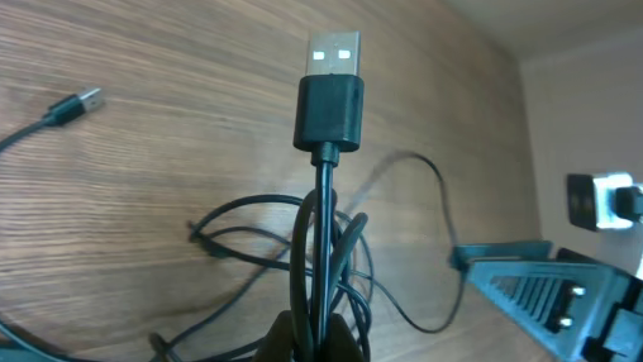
Input: How far off is pixel (x=360, y=262) from whoever took this picture? Don't use digits.
Output: forty-two centimetres
Input: Pixel (x=409, y=336) is how far from pixel (x=360, y=262)? Don't use digits.
Output: twelve centimetres
Input: How far back from the lens is pixel (x=409, y=336)? Don't use digits.
Output: forty-seven centimetres
Input: What's farther from the viewpoint: pixel (x=460, y=99) or pixel (x=271, y=39)?
Output: pixel (x=460, y=99)
